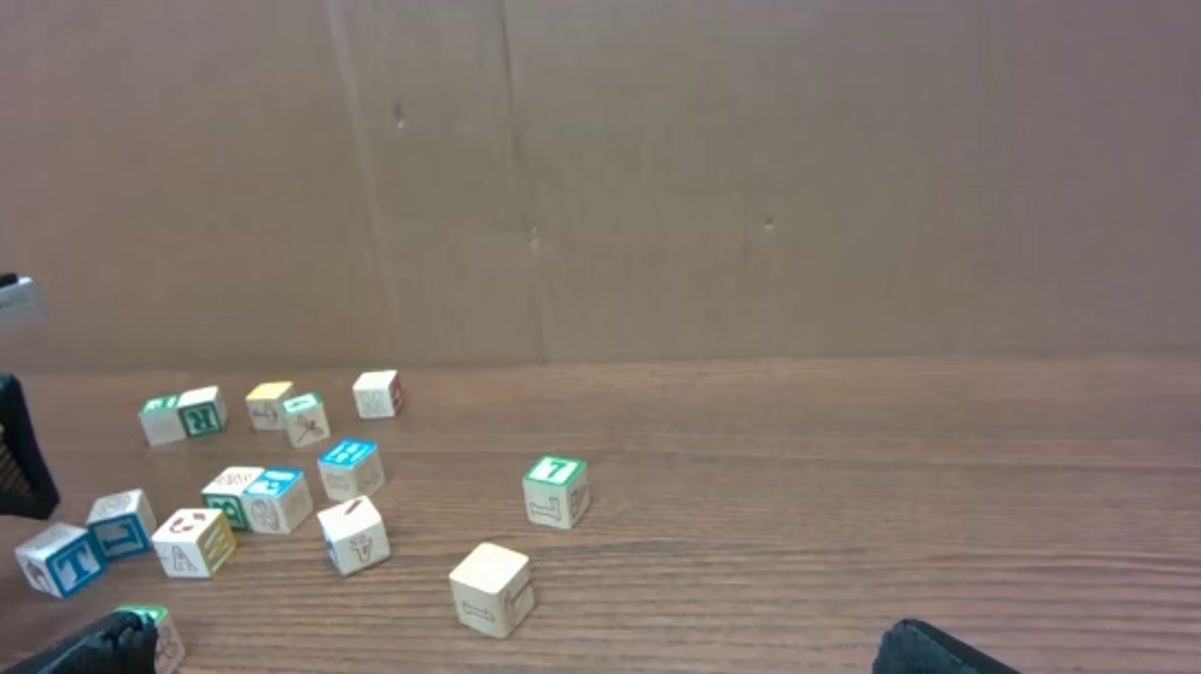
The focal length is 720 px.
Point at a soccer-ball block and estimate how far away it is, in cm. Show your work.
Position in the image: (124, 518)
Opposite edges: (113, 496), (129, 553)
Size in the image = sqrt((129 - 113)^2 + (553 - 496)^2) = 59 px
Physical size: about 3.8 cm
Depth = focal length * physical size / size in the image = 720 * 3.8 / 59 = 46.4 cm
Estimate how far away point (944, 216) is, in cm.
52.4
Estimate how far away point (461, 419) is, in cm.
57.0
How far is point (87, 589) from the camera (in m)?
0.427
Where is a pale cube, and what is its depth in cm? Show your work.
Position in the image: (490, 580)
Opposite edges: (462, 621), (526, 557)
Size in the image = sqrt((526 - 462)^2 + (621 - 557)^2) = 91 px
Physical size: about 4.6 cm
Depth = focal length * physical size / size in the image = 720 * 4.6 / 91 = 36.4 cm
